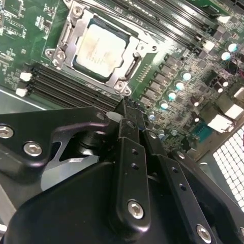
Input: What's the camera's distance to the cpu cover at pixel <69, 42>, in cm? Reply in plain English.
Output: Its depth is about 19.7 centimeters.
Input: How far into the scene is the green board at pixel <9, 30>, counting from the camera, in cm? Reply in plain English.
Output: Close to 19.6 centimeters.
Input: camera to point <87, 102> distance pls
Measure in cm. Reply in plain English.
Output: Point <87, 102> sits about 24.0 centimeters away.
